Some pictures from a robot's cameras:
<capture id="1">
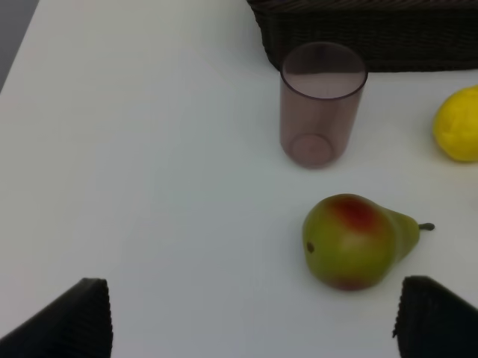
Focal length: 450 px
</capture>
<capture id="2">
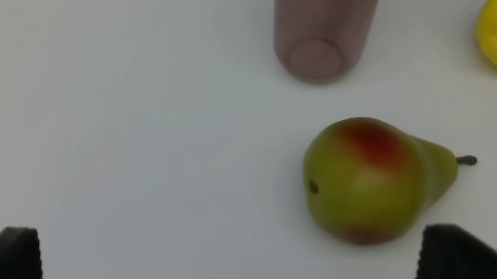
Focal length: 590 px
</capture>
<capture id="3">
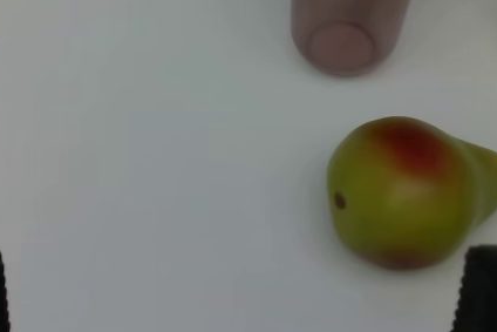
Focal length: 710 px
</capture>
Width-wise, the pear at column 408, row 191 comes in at 71 millimetres.
